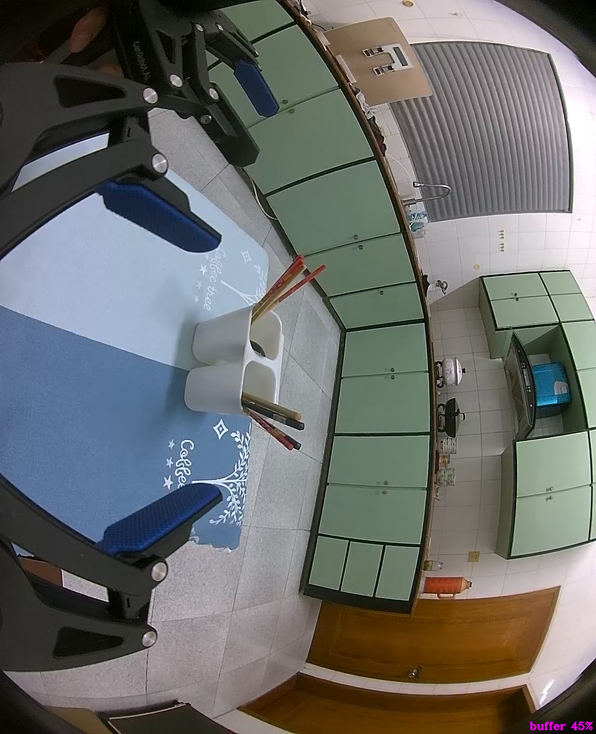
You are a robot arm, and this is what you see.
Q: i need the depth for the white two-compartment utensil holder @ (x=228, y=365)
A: Roughly 0.37 meters
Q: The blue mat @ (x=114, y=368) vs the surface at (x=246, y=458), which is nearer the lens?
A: The blue mat @ (x=114, y=368)
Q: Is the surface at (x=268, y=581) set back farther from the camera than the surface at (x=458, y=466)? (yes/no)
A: No
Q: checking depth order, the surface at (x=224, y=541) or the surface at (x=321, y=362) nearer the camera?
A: The surface at (x=224, y=541)
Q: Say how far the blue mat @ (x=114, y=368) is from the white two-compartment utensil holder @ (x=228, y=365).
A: Roughly 0.15 meters
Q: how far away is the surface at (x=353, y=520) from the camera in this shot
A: Roughly 1.62 meters
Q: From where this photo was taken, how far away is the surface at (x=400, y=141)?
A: Roughly 1.35 meters
